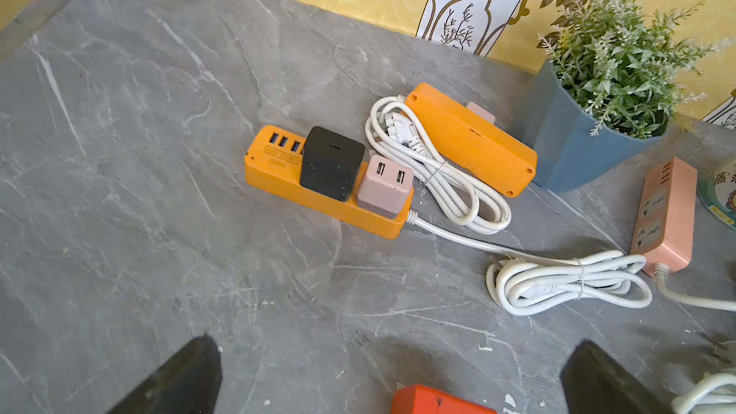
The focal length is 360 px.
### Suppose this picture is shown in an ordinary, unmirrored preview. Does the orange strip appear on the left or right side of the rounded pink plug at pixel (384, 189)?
left

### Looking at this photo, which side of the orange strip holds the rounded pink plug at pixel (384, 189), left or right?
right

